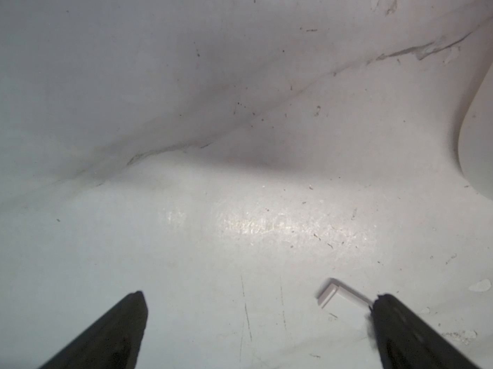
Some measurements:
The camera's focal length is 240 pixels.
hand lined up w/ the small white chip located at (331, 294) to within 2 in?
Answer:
no
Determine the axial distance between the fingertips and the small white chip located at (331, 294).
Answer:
around 5.5 cm
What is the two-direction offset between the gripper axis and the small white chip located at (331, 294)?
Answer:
right by 5.0 cm / down by 6.4 cm
